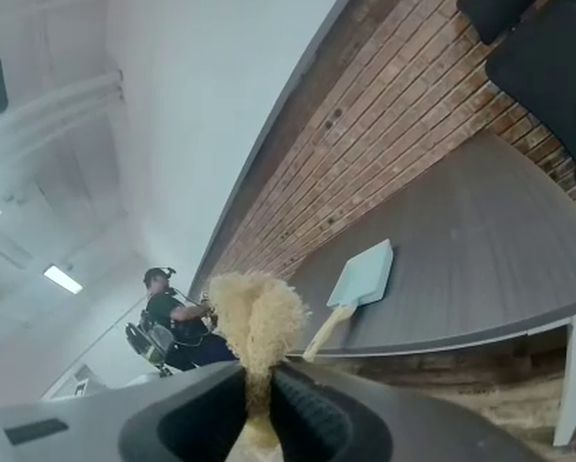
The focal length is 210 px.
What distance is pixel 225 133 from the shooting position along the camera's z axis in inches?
42.32

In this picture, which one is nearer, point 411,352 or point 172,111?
point 411,352

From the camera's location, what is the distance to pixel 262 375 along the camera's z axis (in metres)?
0.088

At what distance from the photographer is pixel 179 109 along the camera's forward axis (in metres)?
1.118

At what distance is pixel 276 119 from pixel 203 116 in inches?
16.72

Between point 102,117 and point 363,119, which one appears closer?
point 363,119

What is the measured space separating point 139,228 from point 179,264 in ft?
3.141

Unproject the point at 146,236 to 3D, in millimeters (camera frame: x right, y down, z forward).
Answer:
(-2210, 35, 2830)

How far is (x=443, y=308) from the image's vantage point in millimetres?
292

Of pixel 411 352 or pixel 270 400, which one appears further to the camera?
pixel 411 352

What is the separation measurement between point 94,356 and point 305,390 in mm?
5033

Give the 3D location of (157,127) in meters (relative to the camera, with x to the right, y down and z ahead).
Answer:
(-0.929, -0.799, 1.305)

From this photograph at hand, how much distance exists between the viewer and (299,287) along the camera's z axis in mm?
964

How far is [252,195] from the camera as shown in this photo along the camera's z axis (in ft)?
4.649

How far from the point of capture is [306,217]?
50.86 inches

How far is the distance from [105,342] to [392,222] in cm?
487.2

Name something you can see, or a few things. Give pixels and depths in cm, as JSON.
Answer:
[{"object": "pan", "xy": [365, 277], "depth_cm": 52.3}, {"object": "fluffy sponge", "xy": [255, 310], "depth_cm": 9.9}]

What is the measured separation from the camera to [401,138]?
810 millimetres
